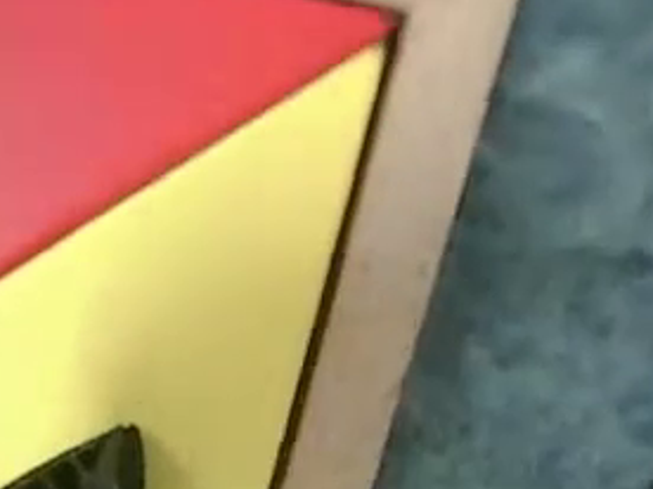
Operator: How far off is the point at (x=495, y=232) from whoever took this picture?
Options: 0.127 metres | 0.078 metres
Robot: 0.127 metres
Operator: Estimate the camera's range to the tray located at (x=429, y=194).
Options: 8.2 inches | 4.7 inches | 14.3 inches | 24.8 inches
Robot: 4.7 inches
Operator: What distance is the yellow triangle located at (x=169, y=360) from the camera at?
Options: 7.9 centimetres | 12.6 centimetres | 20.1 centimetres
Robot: 12.6 centimetres
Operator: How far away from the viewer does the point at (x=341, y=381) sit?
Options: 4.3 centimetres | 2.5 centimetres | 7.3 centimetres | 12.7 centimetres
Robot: 12.7 centimetres
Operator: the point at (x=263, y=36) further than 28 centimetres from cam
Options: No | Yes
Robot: No
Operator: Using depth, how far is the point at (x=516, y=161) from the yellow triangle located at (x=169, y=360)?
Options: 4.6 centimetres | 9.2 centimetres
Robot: 4.6 centimetres
